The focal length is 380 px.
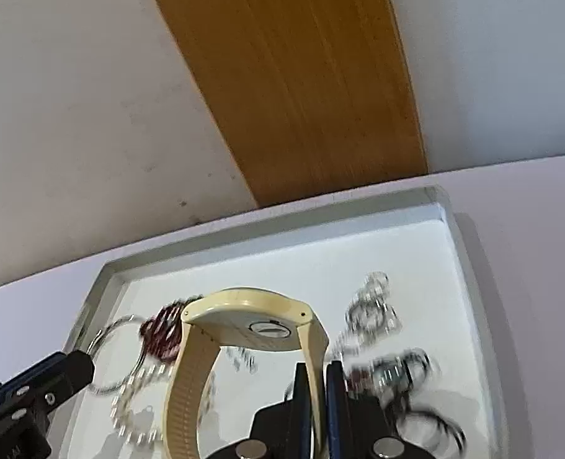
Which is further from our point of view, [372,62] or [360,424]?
[372,62]

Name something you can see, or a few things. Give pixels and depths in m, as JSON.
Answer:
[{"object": "cream-coloured watch", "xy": [252, 330], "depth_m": 0.121}, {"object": "tray", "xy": [468, 271], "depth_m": 0.193}]

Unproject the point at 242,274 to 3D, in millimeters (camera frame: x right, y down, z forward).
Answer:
(-31, 34, 291)

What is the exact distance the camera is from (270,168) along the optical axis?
1.130ft

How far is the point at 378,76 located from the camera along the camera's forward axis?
0.274 m

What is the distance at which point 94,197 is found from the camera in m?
0.411

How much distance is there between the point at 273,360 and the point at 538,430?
15.4 cm

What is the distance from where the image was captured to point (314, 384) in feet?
0.324

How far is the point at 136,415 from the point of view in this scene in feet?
0.731

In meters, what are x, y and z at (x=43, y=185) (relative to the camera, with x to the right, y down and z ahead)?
(-0.296, -0.063, 0.405)

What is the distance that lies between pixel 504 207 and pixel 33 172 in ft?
1.612

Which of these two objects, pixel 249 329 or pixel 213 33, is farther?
pixel 213 33

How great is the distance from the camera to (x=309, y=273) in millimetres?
265

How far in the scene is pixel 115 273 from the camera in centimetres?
34.2

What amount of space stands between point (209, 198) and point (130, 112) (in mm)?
123

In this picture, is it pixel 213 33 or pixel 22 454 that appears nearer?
pixel 22 454

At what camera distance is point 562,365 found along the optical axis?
147 mm

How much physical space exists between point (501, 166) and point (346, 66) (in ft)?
0.496
